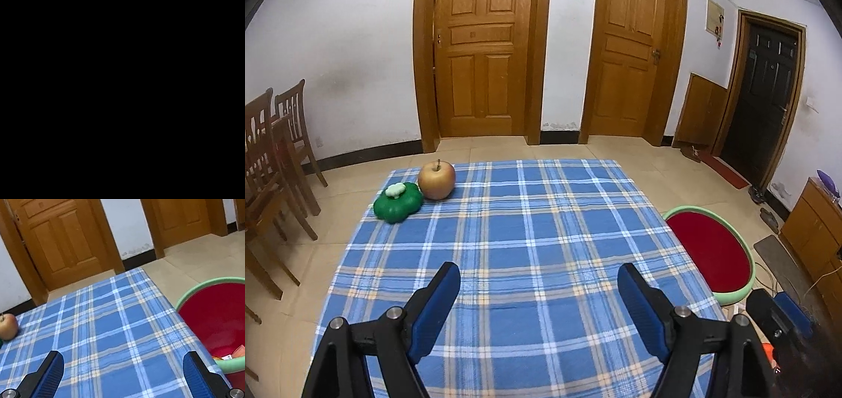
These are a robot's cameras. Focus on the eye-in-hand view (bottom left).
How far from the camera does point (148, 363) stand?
0.279m

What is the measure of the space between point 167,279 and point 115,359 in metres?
1.404

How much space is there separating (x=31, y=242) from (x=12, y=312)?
0.776 meters

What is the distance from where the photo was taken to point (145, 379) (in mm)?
256

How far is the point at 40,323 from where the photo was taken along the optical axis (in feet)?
1.591

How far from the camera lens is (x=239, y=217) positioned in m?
2.005

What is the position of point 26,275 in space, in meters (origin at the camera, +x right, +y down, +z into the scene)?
(-0.951, -0.232, 1.796)

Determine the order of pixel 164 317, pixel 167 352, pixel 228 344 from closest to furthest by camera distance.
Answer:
pixel 167 352
pixel 164 317
pixel 228 344

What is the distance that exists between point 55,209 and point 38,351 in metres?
1.812

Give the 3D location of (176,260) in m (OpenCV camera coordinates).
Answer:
(0.524, -0.371, 1.880)

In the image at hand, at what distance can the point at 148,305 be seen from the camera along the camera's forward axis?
1.333ft

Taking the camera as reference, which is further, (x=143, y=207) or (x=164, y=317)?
(x=143, y=207)

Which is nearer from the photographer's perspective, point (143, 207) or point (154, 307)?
point (154, 307)

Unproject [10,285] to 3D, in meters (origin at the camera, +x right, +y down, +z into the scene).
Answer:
(-1.137, -0.129, 1.796)

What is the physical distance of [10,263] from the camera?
1.695 m

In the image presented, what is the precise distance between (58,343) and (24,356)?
0.299ft

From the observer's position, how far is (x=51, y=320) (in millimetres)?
480

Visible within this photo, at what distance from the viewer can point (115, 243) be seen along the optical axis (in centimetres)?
185.4

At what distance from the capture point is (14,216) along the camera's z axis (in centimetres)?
175.5

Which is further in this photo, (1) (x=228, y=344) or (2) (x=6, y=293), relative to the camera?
(2) (x=6, y=293)

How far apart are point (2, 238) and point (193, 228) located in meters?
2.091

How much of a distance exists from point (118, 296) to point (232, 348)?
349mm

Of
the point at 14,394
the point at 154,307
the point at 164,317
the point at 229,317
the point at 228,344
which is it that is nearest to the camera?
the point at 14,394
